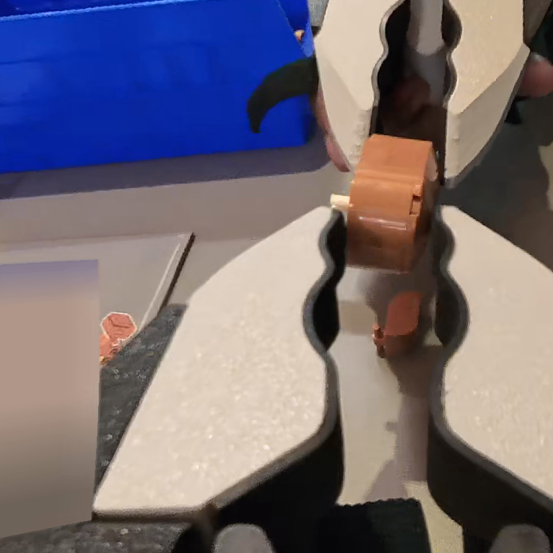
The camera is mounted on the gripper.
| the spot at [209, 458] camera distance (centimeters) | 7.2 |
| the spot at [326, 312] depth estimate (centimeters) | 10.3 |
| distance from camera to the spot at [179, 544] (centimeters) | 6.4 |
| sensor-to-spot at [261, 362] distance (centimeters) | 8.5 |
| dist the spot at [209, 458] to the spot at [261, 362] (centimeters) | 1.7 |
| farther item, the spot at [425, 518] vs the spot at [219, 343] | spot at [425, 518] |
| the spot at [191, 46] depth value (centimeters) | 30.8 |
